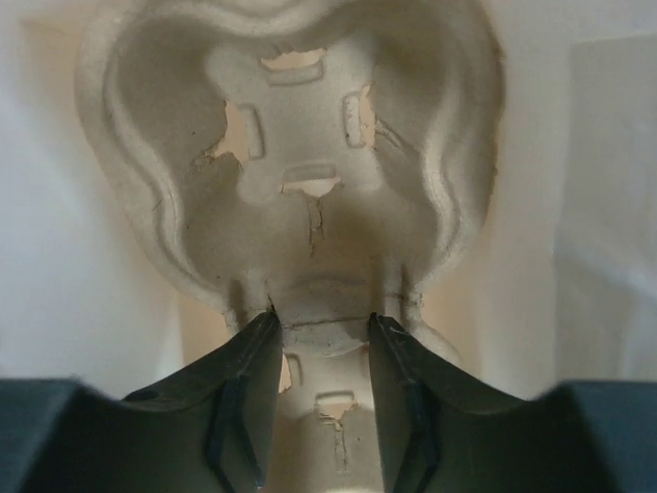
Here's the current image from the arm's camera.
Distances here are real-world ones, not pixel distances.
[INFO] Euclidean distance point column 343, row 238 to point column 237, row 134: 5.1 cm
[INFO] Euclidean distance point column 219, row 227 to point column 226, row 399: 7.9 cm
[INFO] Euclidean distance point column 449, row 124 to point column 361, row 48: 3.5 cm
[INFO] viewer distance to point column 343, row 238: 14.3 cm
